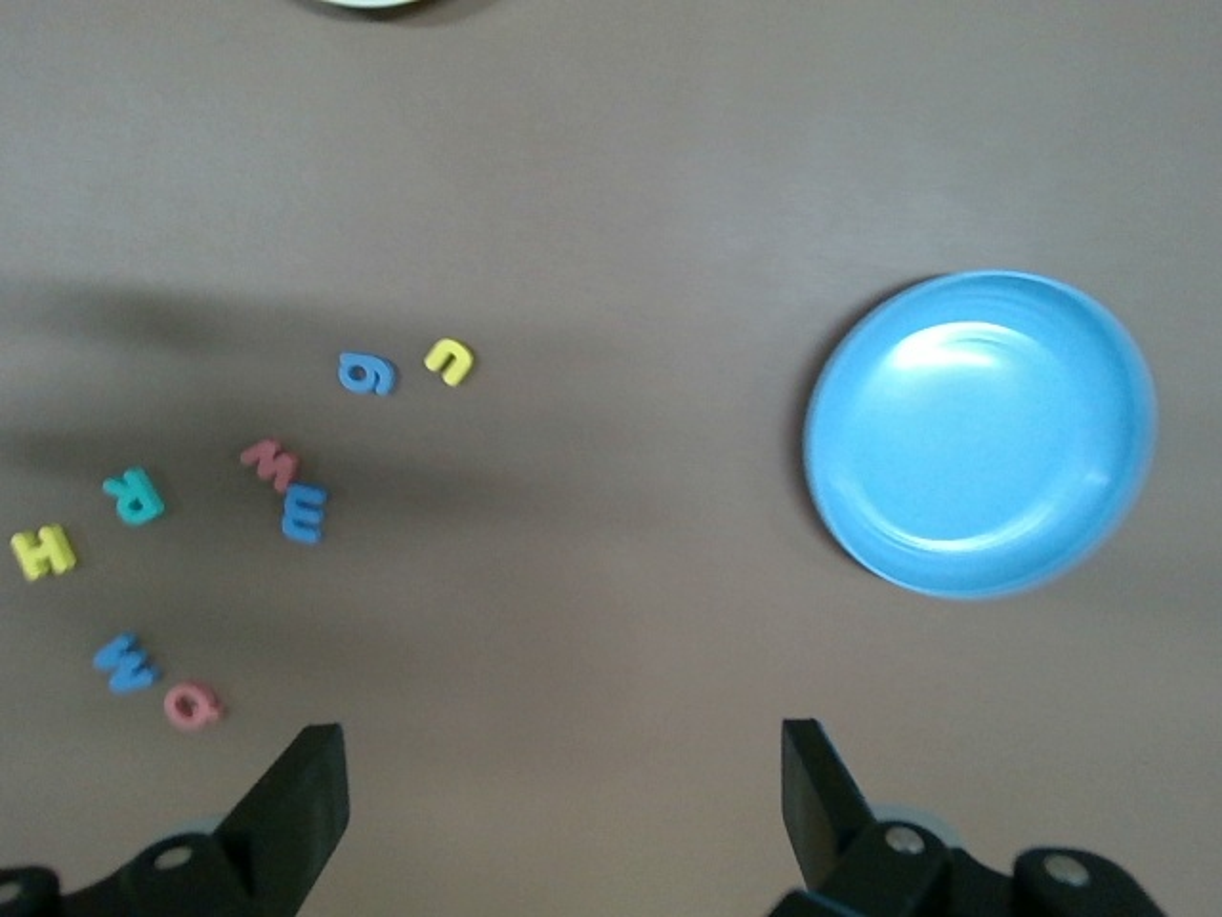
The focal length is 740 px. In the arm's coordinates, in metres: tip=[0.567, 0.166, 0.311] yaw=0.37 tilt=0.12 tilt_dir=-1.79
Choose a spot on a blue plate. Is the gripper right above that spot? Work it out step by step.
Blue plate: at (980, 434)
Going straight down, the gripper lands at: (625, 449)
Error right in the picture ≈ 0.219 m
Error up in the picture ≈ 0.009 m
Picture right, in the arm's axes = (cos(yaw), sin(yaw)) = (cos(0.37), sin(0.37)) = (0.932, 0.362)
Picture up, in the arm's axes = (-sin(yaw), cos(yaw)) = (-0.362, 0.932)
Move = error right * picture right + error up * picture up = 0.219 * (0.932, 0.362) + 0.009 * (-0.362, 0.932) = (0.201, 0.088) m
Target = tip + move = (0.567, 0.166) + (0.201, 0.088) = (0.768, 0.254) m
Distance to move = sqrt(0.201^2 + 0.088^2) = 0.219 m
Lined up (within 0.02 m)? 0.219 >= 0.02, so no
